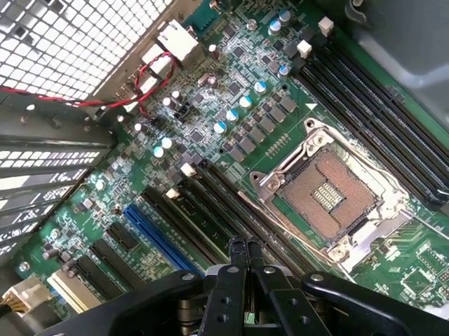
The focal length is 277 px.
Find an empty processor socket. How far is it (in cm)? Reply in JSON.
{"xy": [334, 195], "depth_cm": 20.3}
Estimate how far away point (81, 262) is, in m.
0.217
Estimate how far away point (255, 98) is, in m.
0.205
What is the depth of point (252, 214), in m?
0.205
